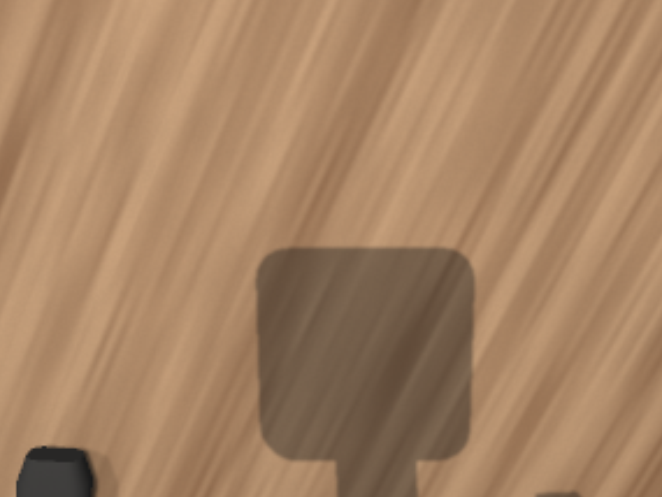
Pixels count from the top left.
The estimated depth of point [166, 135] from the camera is 169 mm.
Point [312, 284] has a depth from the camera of 176 mm.
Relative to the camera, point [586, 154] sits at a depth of 176 mm.
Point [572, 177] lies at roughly 177 mm from the camera.
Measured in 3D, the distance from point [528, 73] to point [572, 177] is 24 mm.
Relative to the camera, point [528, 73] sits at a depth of 173 mm.
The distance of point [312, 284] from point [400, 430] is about 41 mm.
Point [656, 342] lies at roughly 184 mm from the camera.
